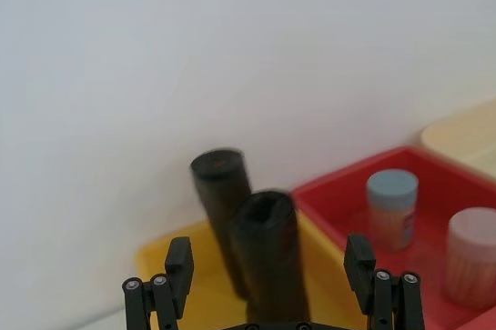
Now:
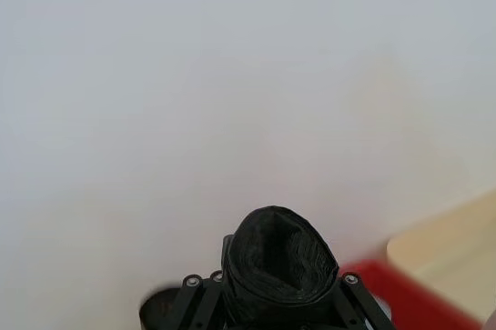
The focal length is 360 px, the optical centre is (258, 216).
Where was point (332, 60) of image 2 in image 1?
out of view
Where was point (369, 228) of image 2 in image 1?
[402, 113]
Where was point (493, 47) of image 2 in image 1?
out of view
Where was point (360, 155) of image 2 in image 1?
[389, 34]
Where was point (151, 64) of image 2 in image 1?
out of view
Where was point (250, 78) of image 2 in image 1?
out of view
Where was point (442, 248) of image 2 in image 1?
[485, 138]
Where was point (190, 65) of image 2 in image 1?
out of view
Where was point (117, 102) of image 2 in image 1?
out of view
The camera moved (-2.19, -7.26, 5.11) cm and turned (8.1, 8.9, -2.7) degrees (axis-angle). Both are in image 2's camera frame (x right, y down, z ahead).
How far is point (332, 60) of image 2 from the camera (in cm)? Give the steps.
Same point in image 1: out of view, so can't triangulate
Depth by eye ≈ 33.2 cm
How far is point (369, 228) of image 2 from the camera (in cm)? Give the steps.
Same point in image 1: (402, 113)
Lens distortion: small
With the camera's turn undone = (402, 113) rotated by (-8.1, -8.9, 2.7) degrees = (341, 175)
Parallax in y = 175 - 228 = -53 px
Pixels from centre = 175 - 216 = -41 px
Depth = (focal length * move down - pixels from centre * move ahead) / parallax = (360 * (-7.26) - (-41) * 5.11) / (-53) = (-2613.6 - (-209.51)) / (-53) = -2404.09 / (-53) = 45.4 cm
